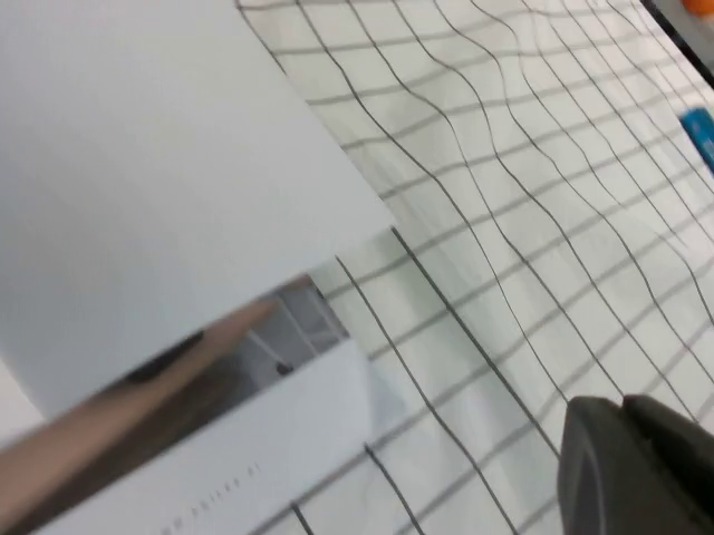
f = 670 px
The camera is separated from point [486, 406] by 40 cm.
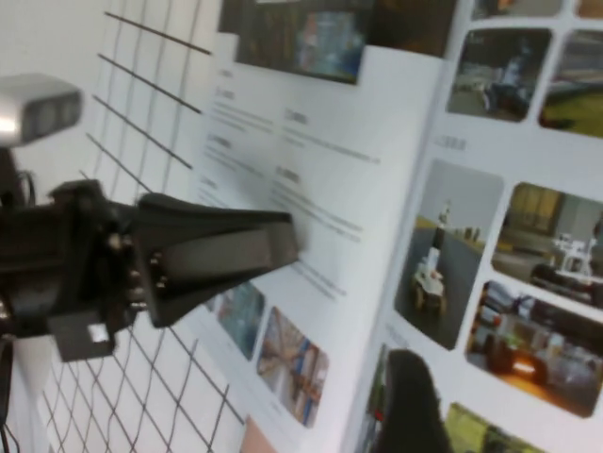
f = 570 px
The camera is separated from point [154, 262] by 27 cm.
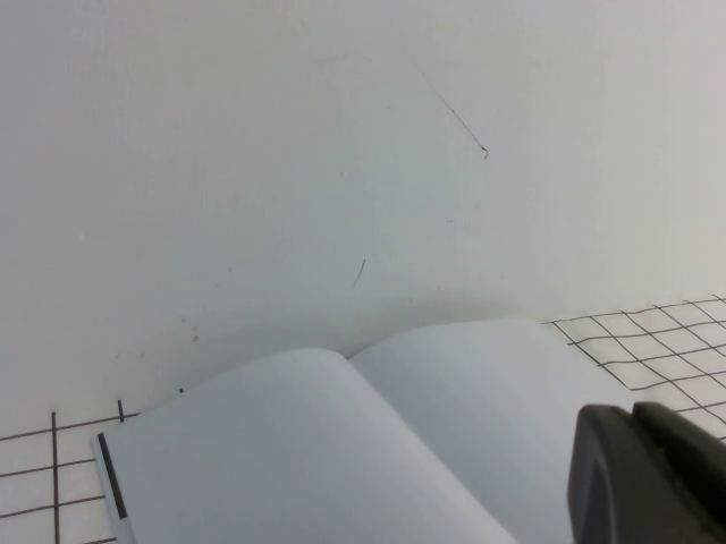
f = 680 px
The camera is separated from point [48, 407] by 57 cm.
